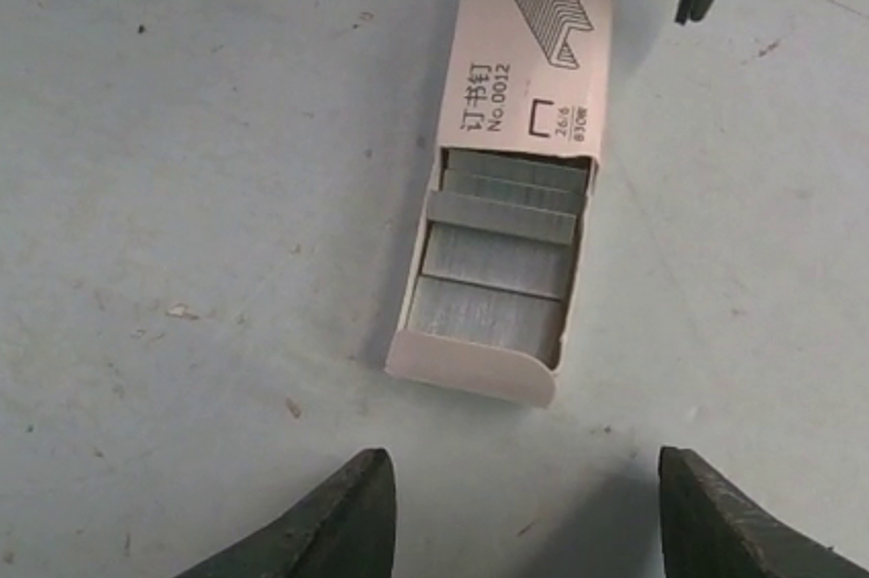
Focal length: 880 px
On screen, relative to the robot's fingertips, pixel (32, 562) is lower.
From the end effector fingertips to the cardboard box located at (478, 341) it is 26 mm.
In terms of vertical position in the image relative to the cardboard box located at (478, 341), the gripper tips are further down.
